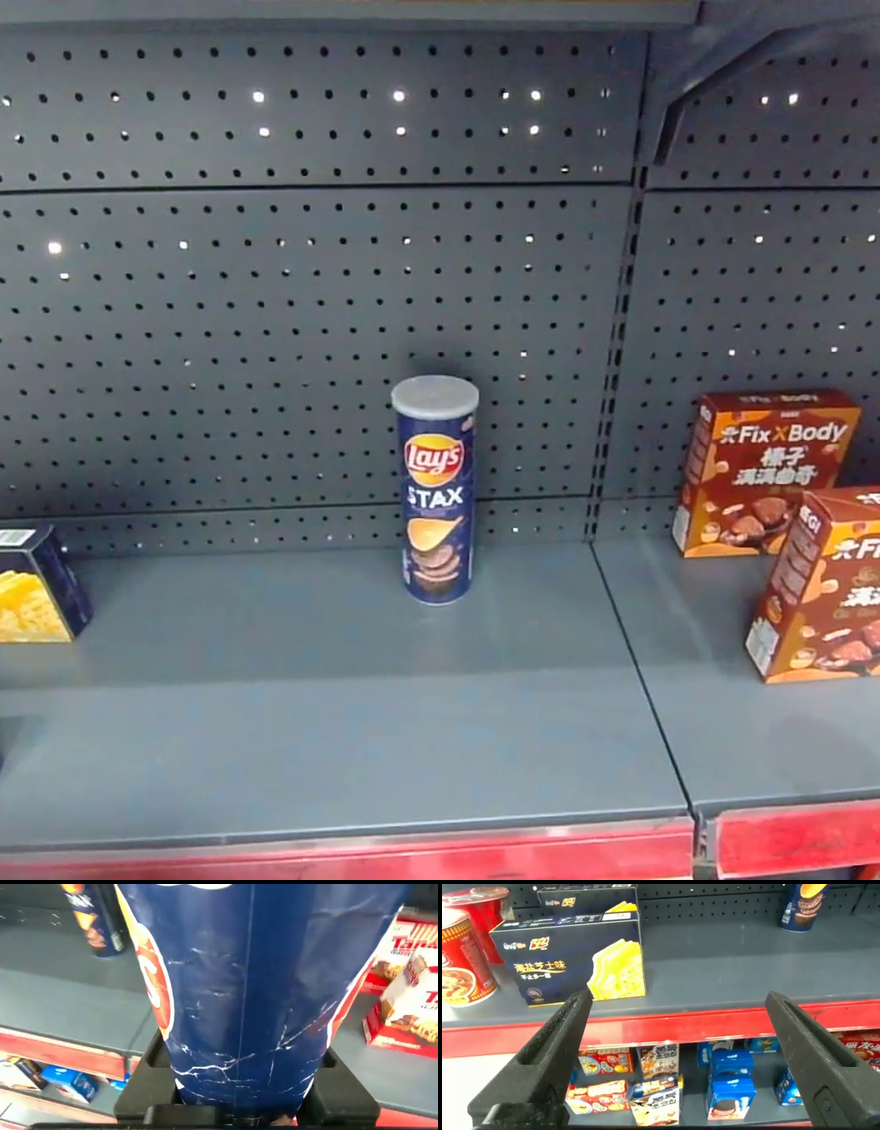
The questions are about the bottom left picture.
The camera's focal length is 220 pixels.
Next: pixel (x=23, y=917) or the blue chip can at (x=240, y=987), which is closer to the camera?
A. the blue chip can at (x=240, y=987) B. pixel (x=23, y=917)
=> A
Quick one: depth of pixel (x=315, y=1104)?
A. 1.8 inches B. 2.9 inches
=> B
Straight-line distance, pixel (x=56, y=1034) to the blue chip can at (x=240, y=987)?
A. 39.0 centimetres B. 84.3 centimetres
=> A
